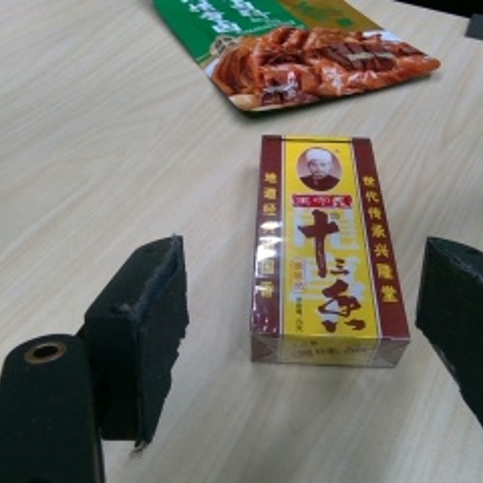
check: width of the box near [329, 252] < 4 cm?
No
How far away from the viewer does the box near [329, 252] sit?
18.2 cm
